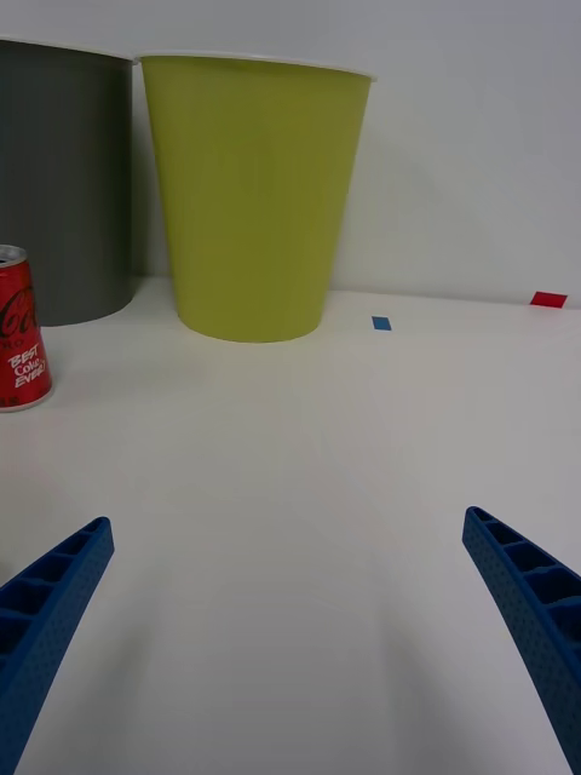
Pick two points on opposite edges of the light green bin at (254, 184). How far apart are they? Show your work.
Real span: about 22.6 cm
Edges: (226, 338), (257, 60)
Span in the image = sqrt((257 - 226)^2 + (338 - 60)^2) = 280 px
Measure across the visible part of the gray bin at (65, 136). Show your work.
Real span: about 22.6 cm
Edges: (65, 49), (65, 323)
Span in the image = 323 - 49 = 274 px
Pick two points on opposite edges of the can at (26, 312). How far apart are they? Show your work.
Real span: about 10.6 cm
Edges: (26, 253), (26, 407)
Span in the image = 407 - 253 = 154 px
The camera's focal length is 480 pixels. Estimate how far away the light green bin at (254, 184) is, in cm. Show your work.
Depth = focal length * real span / span in the image = 480 * 22.6 / 280 = 38.7 cm
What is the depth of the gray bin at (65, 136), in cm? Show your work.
Depth = focal length * real span / span in the image = 480 * 22.6 / 274 = 39.6 cm
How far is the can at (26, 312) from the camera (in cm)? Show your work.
Depth = focal length * real span / span in the image = 480 * 10.6 / 154 = 33.0 cm
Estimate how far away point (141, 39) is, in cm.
48.1
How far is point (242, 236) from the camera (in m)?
0.403
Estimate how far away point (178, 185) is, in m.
0.397
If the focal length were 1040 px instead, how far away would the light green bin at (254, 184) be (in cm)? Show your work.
Depth = focal length * real span / span in the image = 1040 * 22.6 / 280 = 83.9 cm
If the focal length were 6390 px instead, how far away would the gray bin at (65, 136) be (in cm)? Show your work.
Depth = focal length * real span / span in the image = 6390 * 22.6 / 274 = 527.1 cm
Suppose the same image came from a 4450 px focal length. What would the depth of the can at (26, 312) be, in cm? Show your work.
Depth = focal length * real span / span in the image = 4450 * 10.6 / 154 = 306.3 cm
